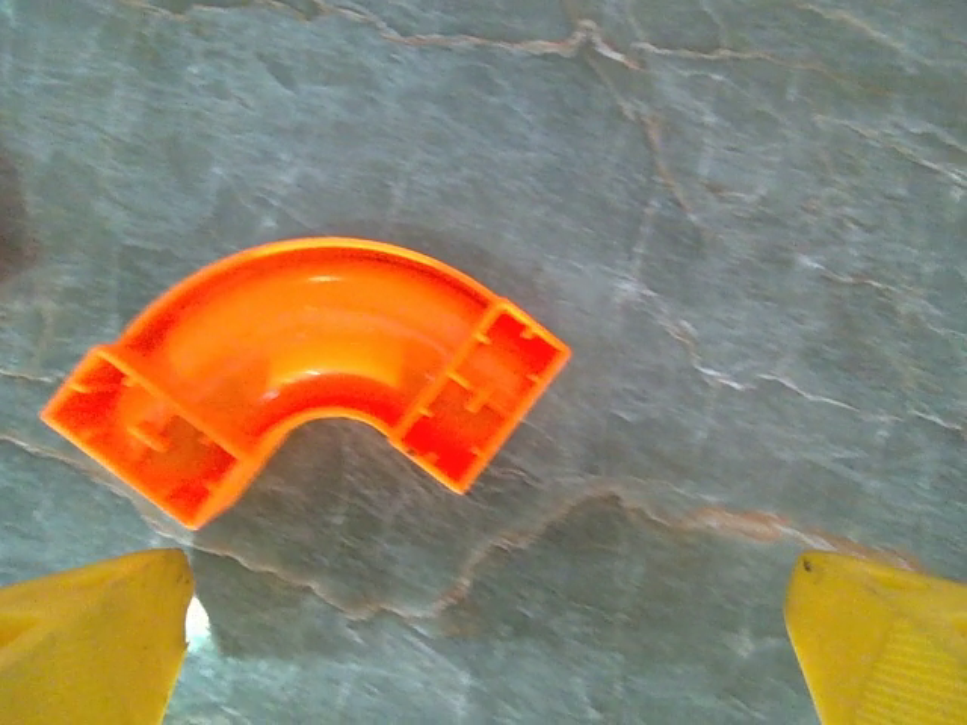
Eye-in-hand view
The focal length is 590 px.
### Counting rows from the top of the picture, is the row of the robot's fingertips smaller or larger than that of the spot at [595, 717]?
smaller

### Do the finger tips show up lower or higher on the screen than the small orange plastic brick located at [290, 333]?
lower

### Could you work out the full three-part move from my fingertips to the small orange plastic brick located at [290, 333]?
left 36 mm, up 30 mm, forward 29 mm

